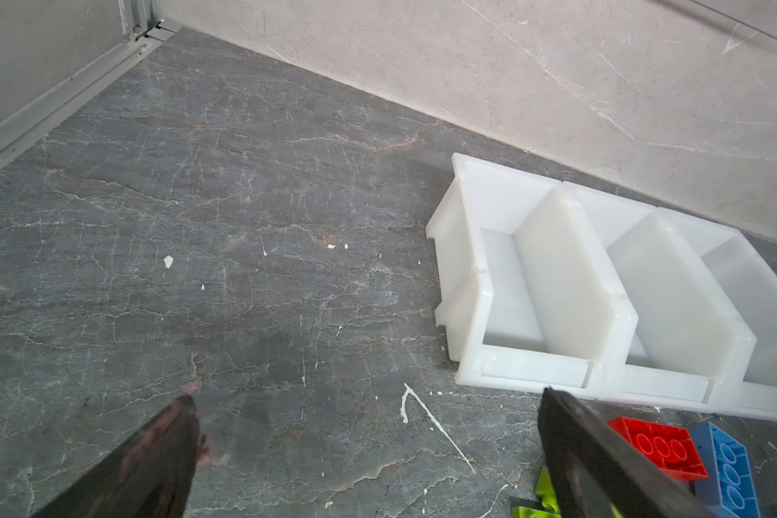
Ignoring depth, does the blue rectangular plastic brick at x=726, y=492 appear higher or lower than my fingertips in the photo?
Lower.
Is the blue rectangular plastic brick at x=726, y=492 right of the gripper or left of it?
Right.
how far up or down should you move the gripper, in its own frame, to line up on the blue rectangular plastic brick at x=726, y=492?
Down 202 mm.
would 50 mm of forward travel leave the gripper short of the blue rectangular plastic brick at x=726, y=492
Yes.
